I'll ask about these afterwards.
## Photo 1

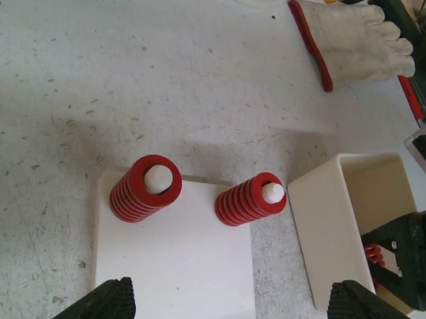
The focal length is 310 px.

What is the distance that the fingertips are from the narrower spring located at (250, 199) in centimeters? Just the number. 11.6
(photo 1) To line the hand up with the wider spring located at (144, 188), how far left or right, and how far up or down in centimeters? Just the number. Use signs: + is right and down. [-4.9, -0.1]
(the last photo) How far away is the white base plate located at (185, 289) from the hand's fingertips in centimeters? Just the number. 13.0
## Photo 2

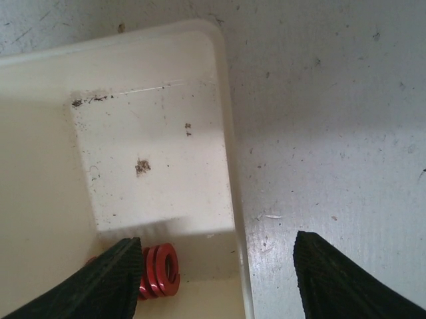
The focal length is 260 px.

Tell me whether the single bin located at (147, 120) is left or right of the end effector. left
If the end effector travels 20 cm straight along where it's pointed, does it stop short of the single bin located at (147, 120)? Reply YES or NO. NO.
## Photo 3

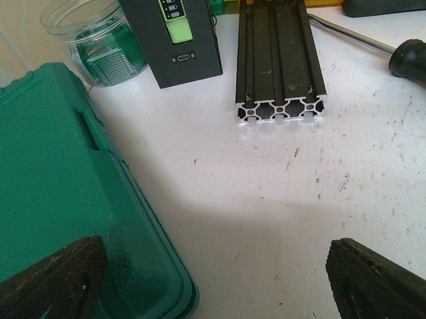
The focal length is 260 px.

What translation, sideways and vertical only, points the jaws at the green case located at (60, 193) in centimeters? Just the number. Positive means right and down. [-8.2, 0.0]
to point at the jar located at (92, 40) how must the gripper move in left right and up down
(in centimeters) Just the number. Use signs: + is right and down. [-10.9, -7.1]
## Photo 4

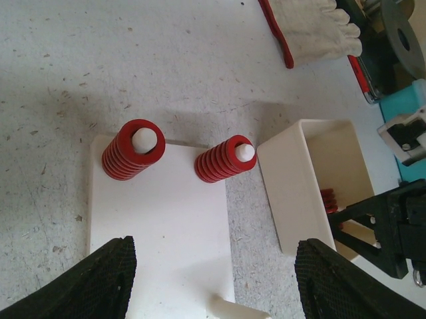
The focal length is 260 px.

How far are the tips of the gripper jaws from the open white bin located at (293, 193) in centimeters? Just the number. 19.4
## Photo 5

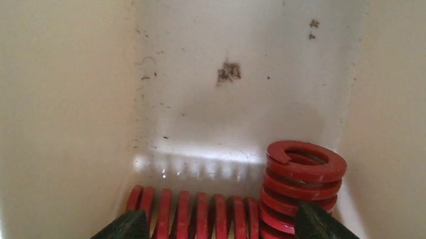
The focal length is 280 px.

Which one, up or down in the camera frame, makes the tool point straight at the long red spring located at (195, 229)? down
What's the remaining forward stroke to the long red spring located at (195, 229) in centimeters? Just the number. 1.1
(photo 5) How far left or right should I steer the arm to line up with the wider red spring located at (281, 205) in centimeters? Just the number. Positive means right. 2.5
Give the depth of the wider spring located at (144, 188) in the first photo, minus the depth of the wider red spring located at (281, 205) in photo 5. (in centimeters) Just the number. 5.9
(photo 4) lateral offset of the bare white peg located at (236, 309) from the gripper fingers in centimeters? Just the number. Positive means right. 1.3
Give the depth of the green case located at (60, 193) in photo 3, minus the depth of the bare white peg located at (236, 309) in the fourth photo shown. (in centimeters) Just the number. -5.9
